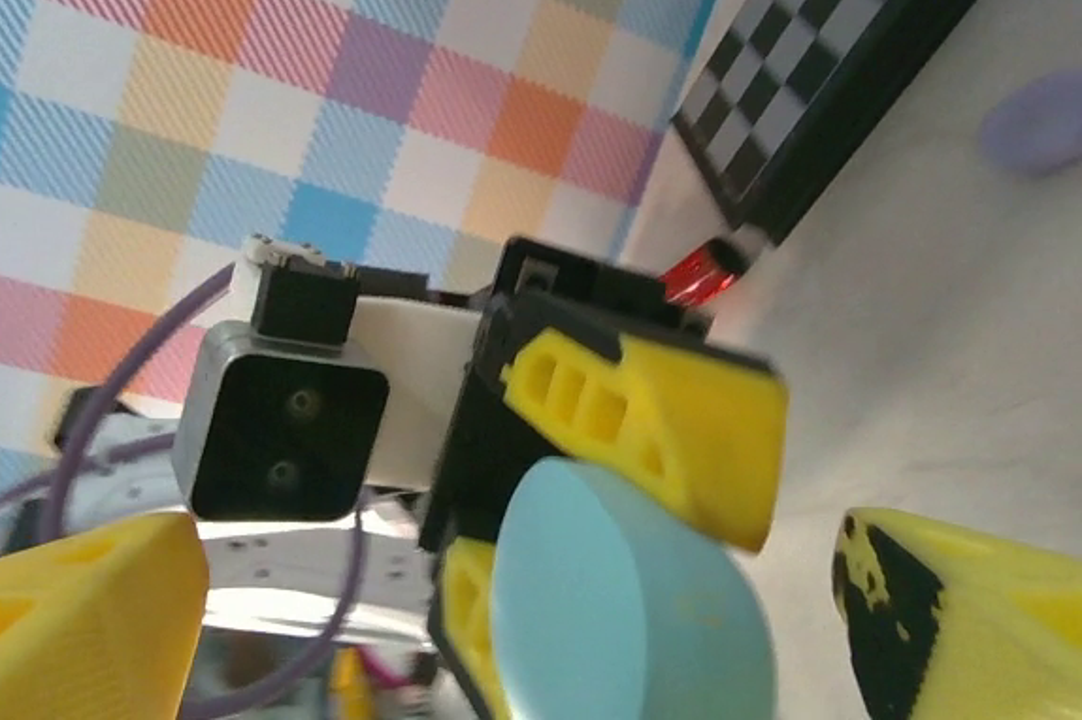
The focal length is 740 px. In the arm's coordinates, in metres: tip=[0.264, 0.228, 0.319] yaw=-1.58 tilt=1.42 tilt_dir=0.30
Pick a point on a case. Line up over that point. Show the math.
Case: at (628, 589)
Spot straight below the gripper: (636, 573)
Offset right in the picture: about -0.001 m
Offset up in the picture: about -0.002 m
Picture right, in the arm's axes = (cos(yaw), sin(yaw)) = (cos(-1.58), sin(-1.58)) = (-0.009, -1.000)
Picture up, in the arm's axes = (-sin(yaw), cos(yaw)) = (1.000, -0.009)
Move = offset right * picture right + offset up * picture up = -0.001 * (-0.009, -1.000) + (-0.002) * (1.000, -0.009) = (-0.002, 0.001) m
New position = tip + move = (0.264, 0.228) + (-0.002, 0.001) = (0.262, 0.229) m
Distance to move = sqrt((-0.002)^2 + 0.001^2) = 0.002 m
Lined up to begin with (within 0.02 m)? 0.002 < 0.02, so yes
